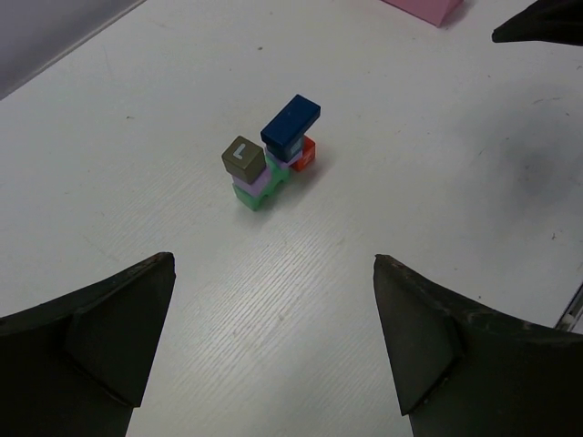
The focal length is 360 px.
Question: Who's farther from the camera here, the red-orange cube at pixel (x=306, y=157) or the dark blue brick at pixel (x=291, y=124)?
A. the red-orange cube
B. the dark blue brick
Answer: A.

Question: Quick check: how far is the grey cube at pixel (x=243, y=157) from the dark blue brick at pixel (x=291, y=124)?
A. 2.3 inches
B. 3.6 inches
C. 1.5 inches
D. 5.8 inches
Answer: A.

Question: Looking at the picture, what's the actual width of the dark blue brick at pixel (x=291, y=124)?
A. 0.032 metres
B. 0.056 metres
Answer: A.

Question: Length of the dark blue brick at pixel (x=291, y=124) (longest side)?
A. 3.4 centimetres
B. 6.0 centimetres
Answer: B.

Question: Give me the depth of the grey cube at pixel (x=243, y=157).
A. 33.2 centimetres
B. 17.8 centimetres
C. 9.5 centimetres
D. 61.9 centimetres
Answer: A.

